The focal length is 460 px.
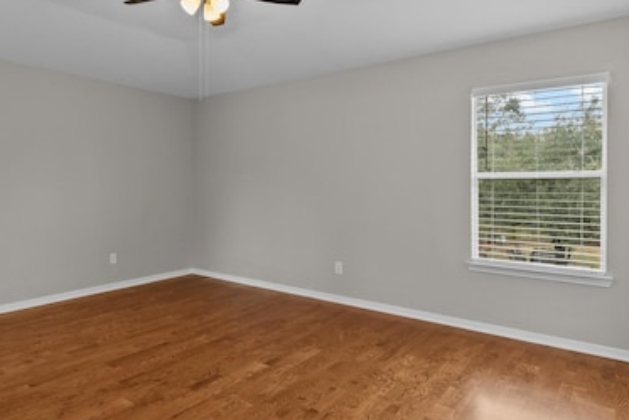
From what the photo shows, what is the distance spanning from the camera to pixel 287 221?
5.47m

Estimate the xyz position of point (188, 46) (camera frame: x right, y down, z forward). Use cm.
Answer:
(-132, -170, 453)

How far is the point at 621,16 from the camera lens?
365 centimetres

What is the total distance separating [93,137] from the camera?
4.94 m

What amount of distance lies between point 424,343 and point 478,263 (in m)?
0.86

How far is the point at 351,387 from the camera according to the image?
3059 millimetres

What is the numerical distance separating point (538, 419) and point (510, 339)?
1359mm

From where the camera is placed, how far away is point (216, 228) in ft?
20.0

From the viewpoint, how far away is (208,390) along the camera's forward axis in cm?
286

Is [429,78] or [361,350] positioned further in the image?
[429,78]

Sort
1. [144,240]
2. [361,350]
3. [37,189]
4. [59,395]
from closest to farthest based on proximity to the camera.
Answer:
[59,395] → [361,350] → [37,189] → [144,240]

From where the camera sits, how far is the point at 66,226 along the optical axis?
4714 millimetres

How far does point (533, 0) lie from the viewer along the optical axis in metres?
3.44

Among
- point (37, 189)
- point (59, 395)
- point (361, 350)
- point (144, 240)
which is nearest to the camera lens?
point (59, 395)

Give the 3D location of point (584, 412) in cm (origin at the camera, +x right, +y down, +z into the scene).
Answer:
(145, 111, 293)

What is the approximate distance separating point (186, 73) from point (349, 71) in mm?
1884

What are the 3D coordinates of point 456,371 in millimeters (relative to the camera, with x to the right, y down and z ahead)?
(914, 1077, 3401)

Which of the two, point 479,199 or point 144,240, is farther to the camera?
point 144,240

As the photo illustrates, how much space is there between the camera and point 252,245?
5791 mm

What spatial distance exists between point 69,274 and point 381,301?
131 inches

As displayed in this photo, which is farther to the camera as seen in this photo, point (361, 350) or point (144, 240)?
point (144, 240)

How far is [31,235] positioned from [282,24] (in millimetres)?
3282

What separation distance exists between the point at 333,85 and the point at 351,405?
3329 millimetres
